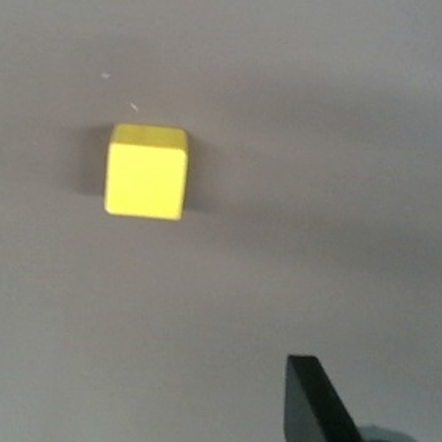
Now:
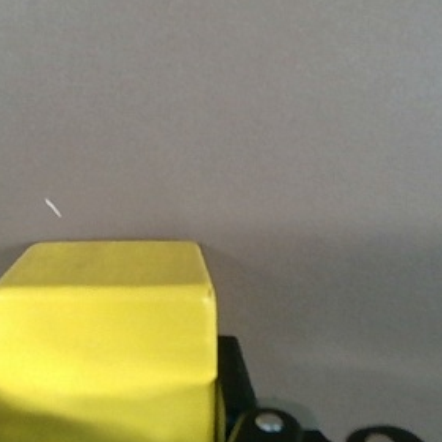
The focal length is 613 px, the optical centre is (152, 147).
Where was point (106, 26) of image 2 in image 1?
[161, 32]
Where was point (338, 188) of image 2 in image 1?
[255, 104]
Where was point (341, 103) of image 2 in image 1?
[259, 69]
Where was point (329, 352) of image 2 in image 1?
[246, 169]
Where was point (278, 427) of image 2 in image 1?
on the gripper
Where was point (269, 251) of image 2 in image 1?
[224, 128]
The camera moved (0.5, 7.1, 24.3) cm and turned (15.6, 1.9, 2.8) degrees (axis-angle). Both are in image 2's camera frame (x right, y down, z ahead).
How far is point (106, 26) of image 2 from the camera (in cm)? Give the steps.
Match in image 1: (161, 32)
Lens distortion: small
Corrected for the turn = (161, 32) rotated by (-15.6, -1.9, -2.8) degrees = (139, 201)
Parallax in y = 201 - 26 = 175 px
Pixels from centre = 201 - 147 = 54 px
Depth = (focal length * move down - pixels from centre * move ahead) / parallax = (613 * 7.1 - 54 * 24.3) / 175 = (4352.3 - 1312.2) / 175 = 3040.1 / 175 = 17.4 cm
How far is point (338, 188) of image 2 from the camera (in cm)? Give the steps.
Match in image 1: (255, 104)
Lens distortion: small
Corrected for the turn = (255, 104) rotated by (-15.6, -1.9, -2.8) degrees = (238, 268)
Parallax in x = 238 - 338 = -100 px
Pixels from centre = 238 - 152 = 86 px
Depth = (focal length * move right - pixels from centre * move ahead) / parallax = (613 * 0.5 - 86 * 24.3) / (-100) = (306.5 - 2089.8) / (-100) = -1783.3 / (-100) = 17.8 cm
